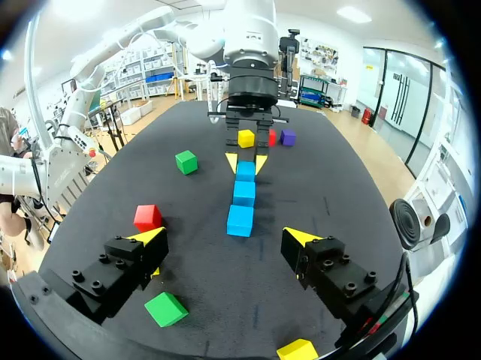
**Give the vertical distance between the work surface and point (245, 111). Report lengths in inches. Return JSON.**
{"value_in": 4.5}

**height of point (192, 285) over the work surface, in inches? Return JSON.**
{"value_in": 0.0}

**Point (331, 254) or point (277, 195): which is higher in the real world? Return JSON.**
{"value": "point (331, 254)"}

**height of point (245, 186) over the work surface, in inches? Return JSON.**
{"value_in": 1.1}

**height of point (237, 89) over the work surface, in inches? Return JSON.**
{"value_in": 6.1}

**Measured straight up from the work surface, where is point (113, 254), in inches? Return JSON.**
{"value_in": 4.8}

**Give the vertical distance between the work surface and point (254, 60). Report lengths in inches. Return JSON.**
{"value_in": 7.6}

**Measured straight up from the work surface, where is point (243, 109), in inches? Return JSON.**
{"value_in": 4.7}

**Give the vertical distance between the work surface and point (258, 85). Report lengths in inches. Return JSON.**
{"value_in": 6.3}

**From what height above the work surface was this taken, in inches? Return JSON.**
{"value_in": 7.6}

